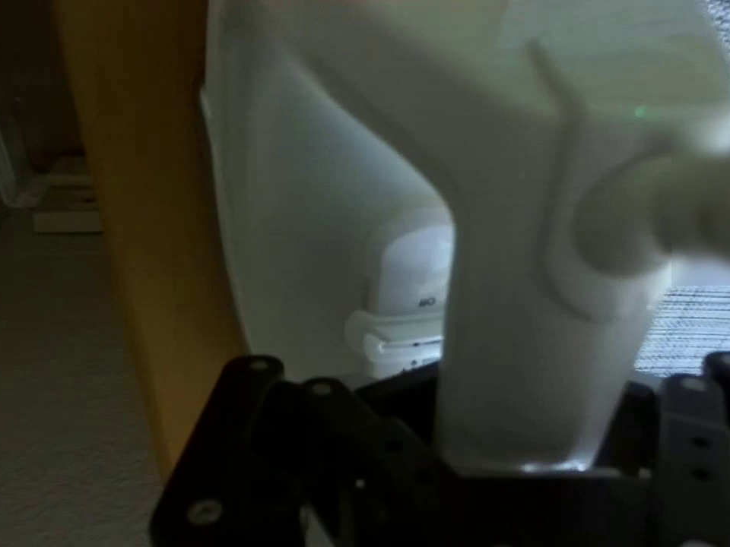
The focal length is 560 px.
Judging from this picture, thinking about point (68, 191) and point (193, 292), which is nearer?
point (193, 292)

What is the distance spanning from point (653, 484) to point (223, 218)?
141 mm

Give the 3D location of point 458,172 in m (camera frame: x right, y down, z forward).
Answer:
(0.014, -0.015, 0.081)

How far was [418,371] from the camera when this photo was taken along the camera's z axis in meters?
0.129

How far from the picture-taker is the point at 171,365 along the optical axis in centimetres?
21.0

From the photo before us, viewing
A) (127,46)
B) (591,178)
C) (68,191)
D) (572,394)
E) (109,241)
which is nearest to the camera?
(591,178)

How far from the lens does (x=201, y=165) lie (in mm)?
174

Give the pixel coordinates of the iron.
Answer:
[512,305]

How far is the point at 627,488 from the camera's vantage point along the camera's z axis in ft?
0.274

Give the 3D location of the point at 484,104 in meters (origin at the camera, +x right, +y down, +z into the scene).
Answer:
(0.016, -0.023, 0.074)

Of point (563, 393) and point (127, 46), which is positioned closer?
point (563, 393)

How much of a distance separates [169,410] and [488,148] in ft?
0.613

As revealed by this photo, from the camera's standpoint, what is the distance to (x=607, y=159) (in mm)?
70

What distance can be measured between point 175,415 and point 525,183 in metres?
0.190

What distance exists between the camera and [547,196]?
7.5 cm

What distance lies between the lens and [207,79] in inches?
6.24

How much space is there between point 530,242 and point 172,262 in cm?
14.0

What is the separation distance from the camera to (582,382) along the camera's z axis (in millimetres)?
90
